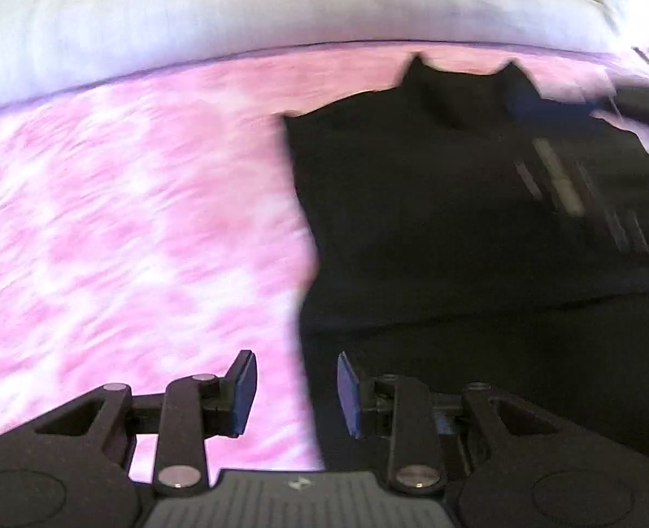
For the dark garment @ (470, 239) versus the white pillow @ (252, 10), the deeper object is the white pillow.
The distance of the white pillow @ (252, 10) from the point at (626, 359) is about 57.0 centimetres.
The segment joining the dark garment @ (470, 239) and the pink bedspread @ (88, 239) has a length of 35.7 centimetres.
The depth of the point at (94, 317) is 31.6 centimetres.
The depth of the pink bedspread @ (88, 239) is 35.4 centimetres.
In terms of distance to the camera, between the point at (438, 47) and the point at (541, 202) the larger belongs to the point at (438, 47).
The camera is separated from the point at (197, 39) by 46.2 centimetres.
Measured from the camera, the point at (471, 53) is 51.5 centimetres away.
